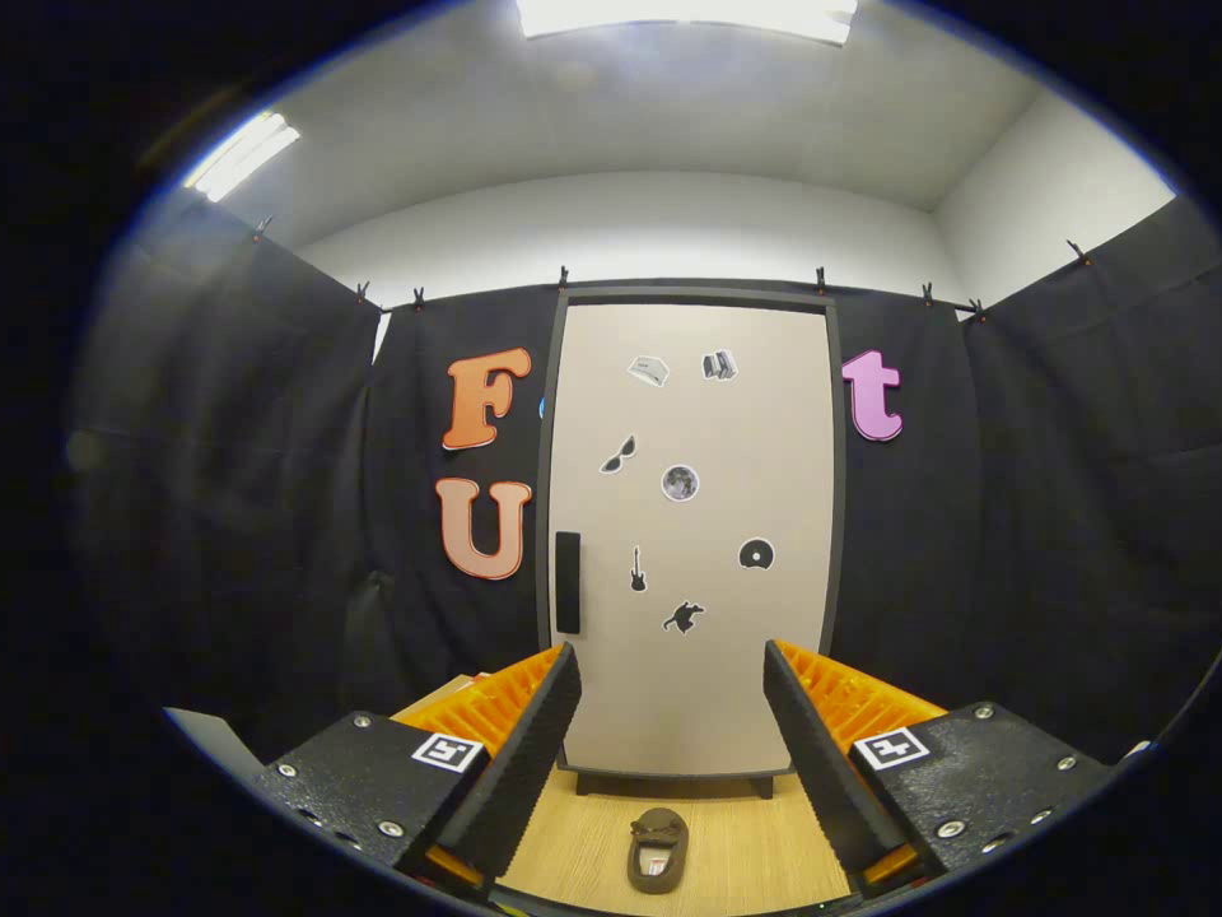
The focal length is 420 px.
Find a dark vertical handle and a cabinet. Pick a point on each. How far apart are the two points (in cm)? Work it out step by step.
Dark vertical handle: at (568, 582), depth ≈ 45.2 cm
Cabinet: at (693, 535), depth ≈ 46.9 cm
Offset across the image ≈ 15.5 cm
Depth offset = 46.9 − 45.2 = 1.7 cm
Straight-line distance = √(offset across the image² + depth offset²) = √(15.5² + 1.7²) = 15.6 cm
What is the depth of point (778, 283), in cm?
107.0
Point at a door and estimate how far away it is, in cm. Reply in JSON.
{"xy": [723, 434], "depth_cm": 47.7}
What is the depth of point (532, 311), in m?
1.097
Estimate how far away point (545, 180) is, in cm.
164.8
